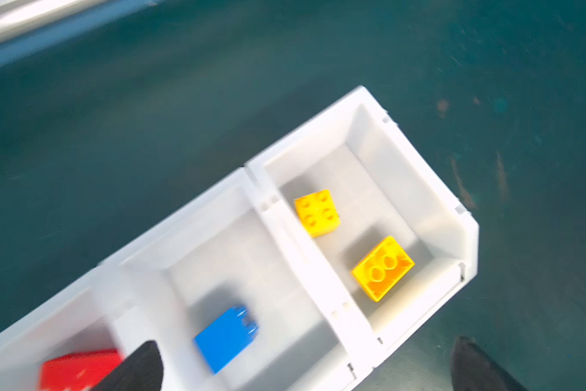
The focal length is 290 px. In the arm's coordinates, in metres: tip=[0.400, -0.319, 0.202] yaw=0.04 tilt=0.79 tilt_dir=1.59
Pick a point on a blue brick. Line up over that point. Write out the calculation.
Blue brick: at (227, 338)
Going straight down, the gripper lands at: (299, 304)
Offset right in the image ≈ -0.057 m
Offset up in the image ≈ -0.020 m
Image right, in the arm's axes = (cos(yaw), sin(yaw)) = (cos(0.04), sin(0.04)) = (0.999, 0.040)
Image up, in the arm's axes = (-sin(yaw), cos(yaw)) = (-0.040, 0.999)
Move = offset right × image right + offset up × image up = -0.057 × (0.999, 0.040) + (-0.020) × (-0.040, 0.999) = (-0.056, -0.022) m
Target = tip + move = (0.400, -0.319) + (-0.056, -0.022) = (0.344, -0.341) m
Distance to move = √((-0.056)² + (-0.022)²) = 0.060 m
Lined up to begin with (within 0.02 m)? 0.060 ≥ 0.02, so no
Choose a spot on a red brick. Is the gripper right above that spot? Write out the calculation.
Red brick: at (80, 371)
Going straight down, the gripper lands at: (299, 304)
Offset right in the image ≈ -0.174 m
Offset up in the image ≈ -0.042 m
Image right, in the arm's axes = (cos(yaw), sin(yaw)) = (cos(0.04), sin(0.04)) = (0.999, 0.040)
Image up, in the arm's axes = (-sin(yaw), cos(yaw)) = (-0.040, 0.999)
Move = offset right × image right + offset up × image up = -0.174 × (0.999, 0.040) + (-0.042) × (-0.040, 0.999) = (-0.172, -0.049) m
Target = tip + move = (0.400, -0.319) + (-0.172, -0.049) = (0.228, -0.368) m
Distance to move = √((-0.172)² + (-0.049)²) = 0.179 m
Lined up (within 0.02 m)? 0.179 ≥ 0.02, so no
